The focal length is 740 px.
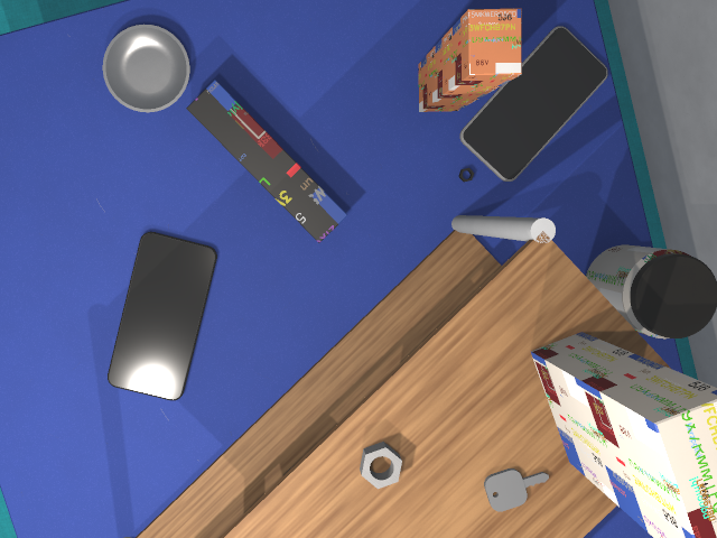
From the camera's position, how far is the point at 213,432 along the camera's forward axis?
0.752 metres

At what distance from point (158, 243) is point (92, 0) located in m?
0.784

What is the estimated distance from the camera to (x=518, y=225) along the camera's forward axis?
1.788 ft

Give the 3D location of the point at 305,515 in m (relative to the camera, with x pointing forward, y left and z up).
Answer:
(0.517, 0.037, -0.173)

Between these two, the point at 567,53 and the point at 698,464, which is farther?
the point at 567,53

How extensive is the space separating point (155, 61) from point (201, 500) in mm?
443

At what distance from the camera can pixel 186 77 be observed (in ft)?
2.313

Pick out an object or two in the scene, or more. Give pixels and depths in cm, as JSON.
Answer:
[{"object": "phone", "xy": [533, 104], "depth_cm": 74.8}, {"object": "bowl", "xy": [146, 68], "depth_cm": 71.2}, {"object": "box", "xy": [267, 160], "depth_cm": 69.3}, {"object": "jar", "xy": [657, 289], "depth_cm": 66.7}]

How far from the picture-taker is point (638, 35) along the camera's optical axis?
1322mm

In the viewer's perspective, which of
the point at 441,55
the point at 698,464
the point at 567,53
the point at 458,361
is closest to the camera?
the point at 698,464

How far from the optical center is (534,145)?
2.466ft

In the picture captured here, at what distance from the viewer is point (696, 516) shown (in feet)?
1.165

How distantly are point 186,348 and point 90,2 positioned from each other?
849 millimetres

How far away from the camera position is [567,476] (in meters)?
0.533

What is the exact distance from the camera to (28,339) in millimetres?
726

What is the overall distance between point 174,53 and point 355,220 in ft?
0.793

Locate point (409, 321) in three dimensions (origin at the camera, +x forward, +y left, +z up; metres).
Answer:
(0.753, -0.051, -0.053)
